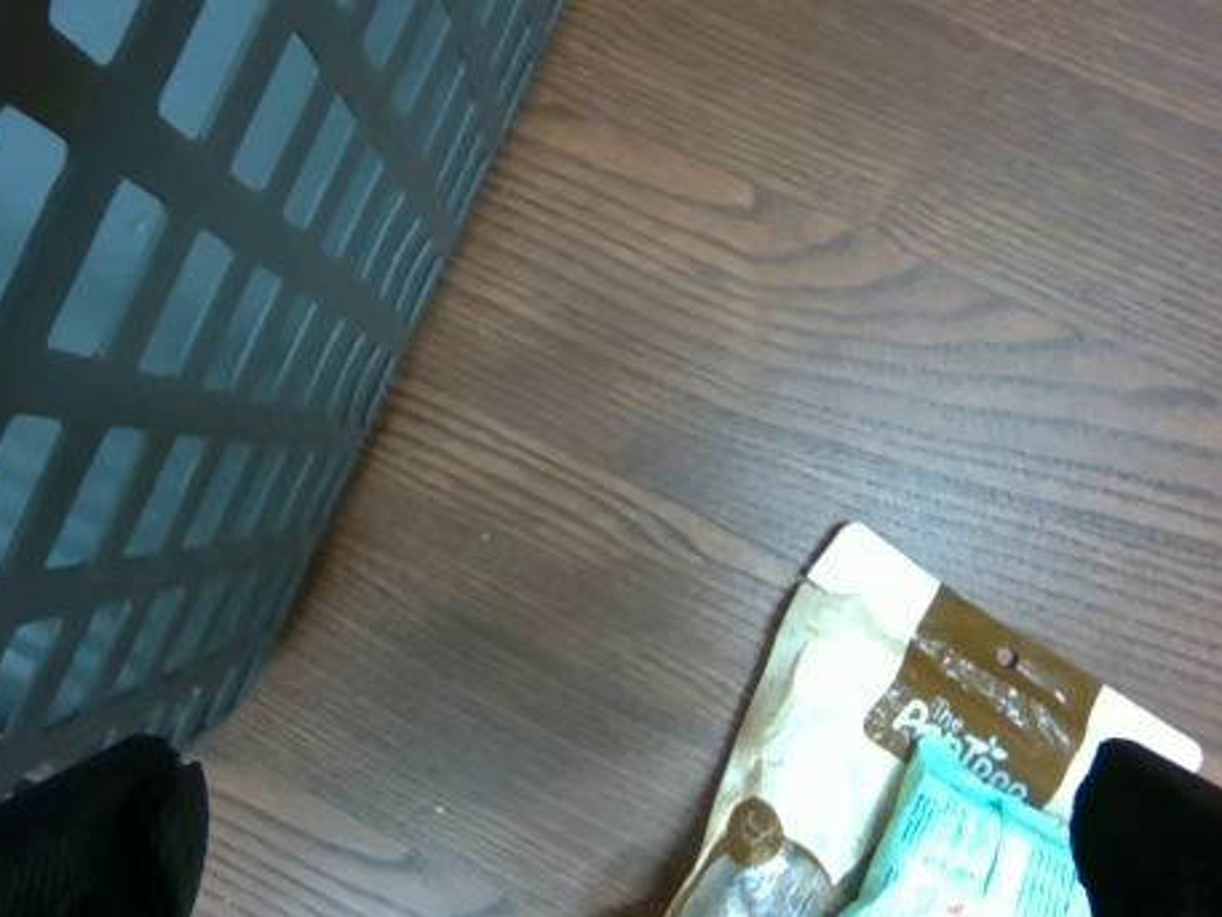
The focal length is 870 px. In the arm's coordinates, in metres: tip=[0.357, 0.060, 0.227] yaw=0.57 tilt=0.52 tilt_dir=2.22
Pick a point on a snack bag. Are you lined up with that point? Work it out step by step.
Snack bag: pixel (899, 669)
Spot straight below the gripper: (634, 609)
Error right in the image ~ 0.095 m
Error up in the image ~ -0.019 m
Image right, in the arm's axes = (cos(yaw), sin(yaw)) = (cos(0.57), sin(0.57)) = (0.842, 0.540)
Image up, in the arm's axes = (-sin(yaw), cos(yaw)) = (-0.540, 0.842)
Move = error right * image right + error up * image up = 0.095 * (0.842, 0.540) + (-0.019) * (-0.540, 0.842) = (0.090, 0.035) m
Target = tip + move = (0.357, 0.060) + (0.090, 0.035) = (0.447, 0.095) m
Distance to move = sqrt(0.090**2 + 0.035**2) = 0.097 m
Lined up (within 0.02 m)? 0.097 >= 0.02, so no
